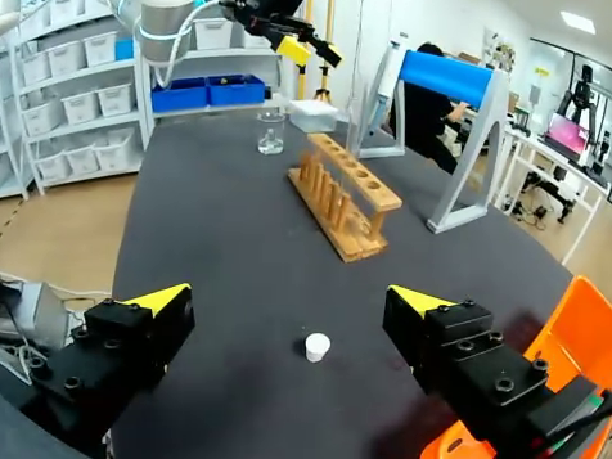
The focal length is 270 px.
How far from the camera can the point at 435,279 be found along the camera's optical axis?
333 mm

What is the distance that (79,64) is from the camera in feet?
3.839

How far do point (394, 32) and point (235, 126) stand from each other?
2.736 m

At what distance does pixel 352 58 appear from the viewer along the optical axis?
2375mm

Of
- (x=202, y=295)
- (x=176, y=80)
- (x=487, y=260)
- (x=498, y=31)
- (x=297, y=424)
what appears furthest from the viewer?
(x=498, y=31)

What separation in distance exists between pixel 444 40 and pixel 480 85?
3.535 m

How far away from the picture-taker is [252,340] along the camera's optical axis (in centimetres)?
25.4

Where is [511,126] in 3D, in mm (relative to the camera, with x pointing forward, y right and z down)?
(1389, 1448, -649)

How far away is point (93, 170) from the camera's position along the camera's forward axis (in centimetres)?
162.3

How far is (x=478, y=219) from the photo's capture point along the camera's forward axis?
0.450m

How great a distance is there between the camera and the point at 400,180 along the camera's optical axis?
548 mm

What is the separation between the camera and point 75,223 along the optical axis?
1365mm

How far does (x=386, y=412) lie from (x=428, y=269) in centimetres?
20.8

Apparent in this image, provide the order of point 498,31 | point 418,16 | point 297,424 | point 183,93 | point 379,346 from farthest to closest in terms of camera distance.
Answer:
point 498,31
point 418,16
point 183,93
point 379,346
point 297,424

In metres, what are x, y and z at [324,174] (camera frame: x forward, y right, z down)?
(0.387, 0.027, -0.080)

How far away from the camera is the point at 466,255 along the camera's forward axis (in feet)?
1.218

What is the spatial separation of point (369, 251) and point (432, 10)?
3.613m

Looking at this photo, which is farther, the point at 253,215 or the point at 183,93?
the point at 183,93

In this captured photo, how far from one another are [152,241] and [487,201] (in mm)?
580

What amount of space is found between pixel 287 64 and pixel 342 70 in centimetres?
67.1

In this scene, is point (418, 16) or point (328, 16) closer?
point (328, 16)

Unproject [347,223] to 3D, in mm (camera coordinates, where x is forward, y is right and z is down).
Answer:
(396, 61, -9)
